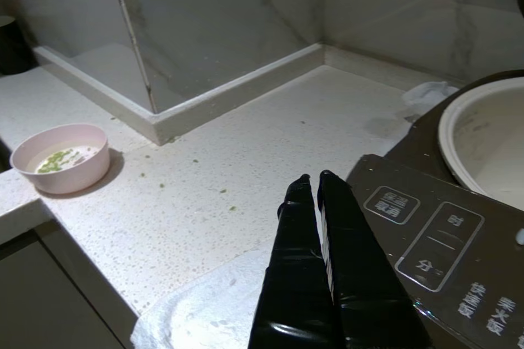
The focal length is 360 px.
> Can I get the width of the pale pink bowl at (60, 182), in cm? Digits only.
13
